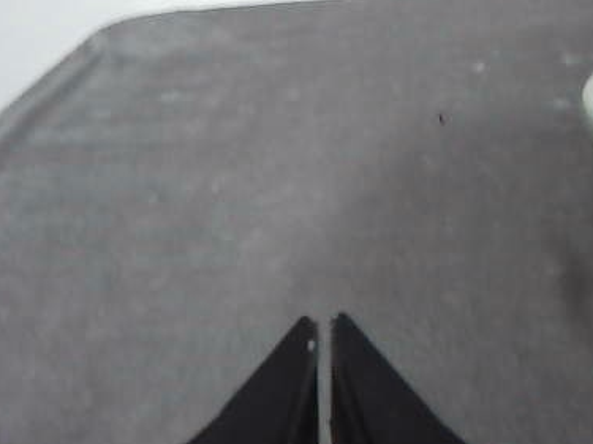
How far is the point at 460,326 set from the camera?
31.4 centimetres

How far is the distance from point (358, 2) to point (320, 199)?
0.375 m

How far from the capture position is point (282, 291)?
35.3 cm

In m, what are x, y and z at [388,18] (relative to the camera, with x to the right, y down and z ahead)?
(0.086, -0.193, 0.662)

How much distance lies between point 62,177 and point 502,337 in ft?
1.019

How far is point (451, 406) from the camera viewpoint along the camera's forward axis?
28.1 centimetres

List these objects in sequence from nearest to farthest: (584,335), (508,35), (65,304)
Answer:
(584,335) < (65,304) < (508,35)

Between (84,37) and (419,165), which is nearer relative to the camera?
(419,165)

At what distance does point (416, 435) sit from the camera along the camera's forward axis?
88 millimetres

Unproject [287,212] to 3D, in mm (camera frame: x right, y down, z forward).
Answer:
(-5, -5, 409)

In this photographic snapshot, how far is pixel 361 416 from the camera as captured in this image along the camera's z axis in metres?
0.093

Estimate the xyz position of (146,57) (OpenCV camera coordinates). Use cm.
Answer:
(-14.0, -15.4, 66.8)

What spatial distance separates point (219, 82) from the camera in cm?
58.8

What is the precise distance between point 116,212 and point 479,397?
247 mm

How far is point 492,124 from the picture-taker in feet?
1.512

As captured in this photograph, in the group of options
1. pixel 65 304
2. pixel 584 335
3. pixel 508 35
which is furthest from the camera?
pixel 508 35

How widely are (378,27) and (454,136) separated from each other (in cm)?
22.8

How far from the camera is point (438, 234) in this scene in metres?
0.370

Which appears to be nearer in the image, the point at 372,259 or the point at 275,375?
the point at 275,375

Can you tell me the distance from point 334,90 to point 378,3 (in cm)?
21.2

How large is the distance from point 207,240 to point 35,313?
9.2 centimetres

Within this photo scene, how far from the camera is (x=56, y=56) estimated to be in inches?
31.87

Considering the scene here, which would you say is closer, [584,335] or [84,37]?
[584,335]
